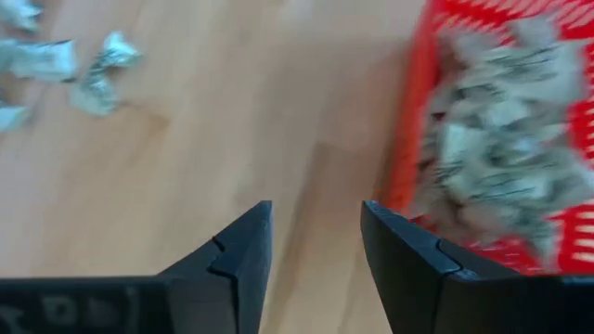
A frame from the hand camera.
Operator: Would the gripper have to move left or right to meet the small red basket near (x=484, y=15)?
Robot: right
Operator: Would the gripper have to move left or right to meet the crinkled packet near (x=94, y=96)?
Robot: left
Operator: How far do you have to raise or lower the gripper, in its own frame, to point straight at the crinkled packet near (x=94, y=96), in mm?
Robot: 32 mm up
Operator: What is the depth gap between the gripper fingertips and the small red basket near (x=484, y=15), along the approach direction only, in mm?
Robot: 93 mm
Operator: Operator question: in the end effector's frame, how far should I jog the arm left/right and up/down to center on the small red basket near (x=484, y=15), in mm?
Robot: 96 mm right and 76 mm up
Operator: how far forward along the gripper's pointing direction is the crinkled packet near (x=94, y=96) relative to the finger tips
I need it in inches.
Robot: 3.2 in
